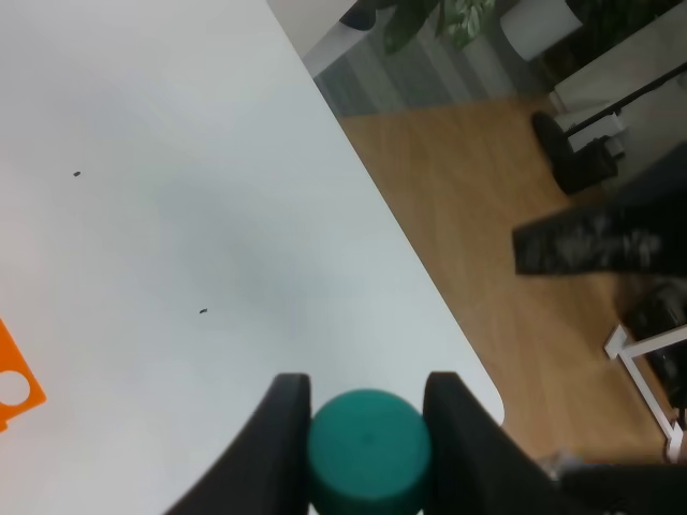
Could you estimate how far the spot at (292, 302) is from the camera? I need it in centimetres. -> 57.7
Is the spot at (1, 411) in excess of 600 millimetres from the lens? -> Nope.
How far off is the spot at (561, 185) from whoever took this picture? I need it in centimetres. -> 391.6
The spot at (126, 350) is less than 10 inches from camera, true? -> Nope.
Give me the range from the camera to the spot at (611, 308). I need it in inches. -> 143.4
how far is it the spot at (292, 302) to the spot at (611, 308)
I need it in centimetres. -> 342.1
